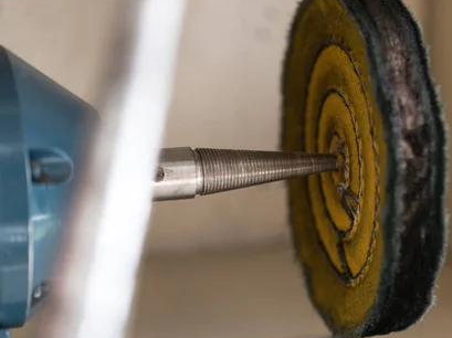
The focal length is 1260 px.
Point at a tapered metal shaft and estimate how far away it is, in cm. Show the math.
Position in the image: (230, 169)
Edge pixels: (155, 176), (336, 160)
Size in pixels = √((336 − 155)² + (176 − 160)²) = 182 px
Physical size ≈ 5.4 cm
Depth = focal length × physical size / size in pixels = 1260 × 5.4 / 182 = 37.4 cm
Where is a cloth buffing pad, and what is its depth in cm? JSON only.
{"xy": [375, 154], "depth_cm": 35.3}
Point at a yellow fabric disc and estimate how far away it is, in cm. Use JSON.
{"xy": [361, 158], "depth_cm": 37.3}
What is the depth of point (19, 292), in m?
0.329
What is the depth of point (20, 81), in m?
0.334
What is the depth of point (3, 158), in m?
0.322
